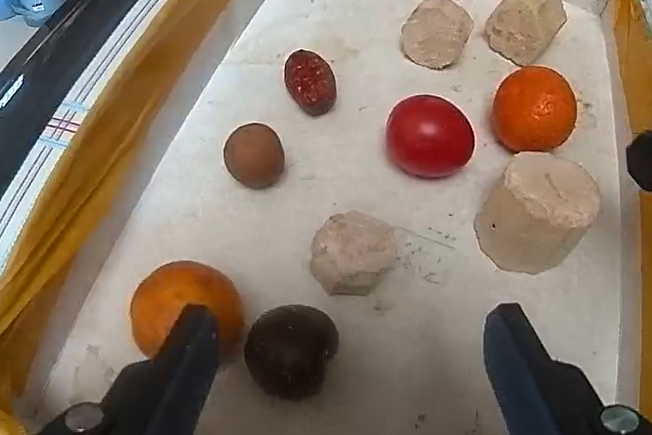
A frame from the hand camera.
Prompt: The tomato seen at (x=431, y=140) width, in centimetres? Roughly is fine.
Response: 3 centimetres

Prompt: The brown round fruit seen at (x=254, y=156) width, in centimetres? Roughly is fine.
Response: 2 centimetres

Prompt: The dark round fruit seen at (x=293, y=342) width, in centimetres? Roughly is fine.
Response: 2 centimetres

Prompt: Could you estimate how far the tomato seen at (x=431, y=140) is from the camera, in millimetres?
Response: 182 millimetres

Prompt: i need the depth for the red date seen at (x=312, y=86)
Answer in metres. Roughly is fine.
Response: 0.20 metres

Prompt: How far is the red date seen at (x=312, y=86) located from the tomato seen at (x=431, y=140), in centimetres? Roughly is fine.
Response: 5 centimetres

